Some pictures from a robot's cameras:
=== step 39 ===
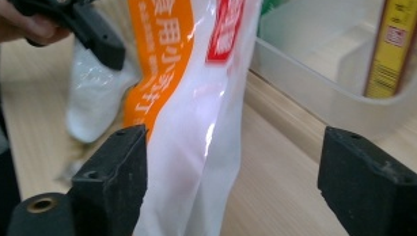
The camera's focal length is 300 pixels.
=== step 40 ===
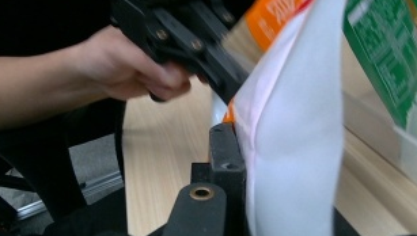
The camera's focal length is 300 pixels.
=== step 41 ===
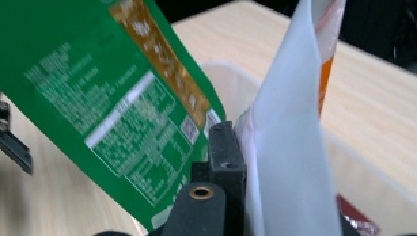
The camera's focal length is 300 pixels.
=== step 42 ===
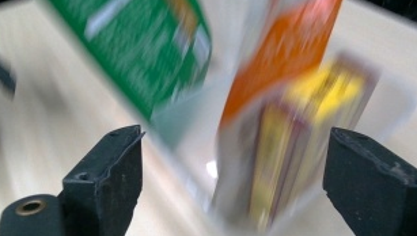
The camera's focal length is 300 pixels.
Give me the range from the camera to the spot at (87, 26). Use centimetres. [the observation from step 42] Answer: 18.8 cm.
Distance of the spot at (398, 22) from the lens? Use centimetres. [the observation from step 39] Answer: 16.7 cm.
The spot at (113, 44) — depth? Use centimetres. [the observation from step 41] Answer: 22.0 cm.
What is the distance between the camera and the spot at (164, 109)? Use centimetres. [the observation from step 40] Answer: 41.2 cm.
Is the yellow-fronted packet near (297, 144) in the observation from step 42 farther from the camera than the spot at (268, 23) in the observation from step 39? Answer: No.
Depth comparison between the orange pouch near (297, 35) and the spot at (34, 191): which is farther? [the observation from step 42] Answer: The spot at (34, 191).
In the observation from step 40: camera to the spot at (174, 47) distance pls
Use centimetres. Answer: 18.5 cm.
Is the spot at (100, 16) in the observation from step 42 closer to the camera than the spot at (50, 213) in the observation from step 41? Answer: Yes.
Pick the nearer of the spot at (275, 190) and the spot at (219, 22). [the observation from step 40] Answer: The spot at (275, 190).
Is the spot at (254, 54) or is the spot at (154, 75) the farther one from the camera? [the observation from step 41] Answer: The spot at (254, 54).
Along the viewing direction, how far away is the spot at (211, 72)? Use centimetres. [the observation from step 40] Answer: 17.3 cm.
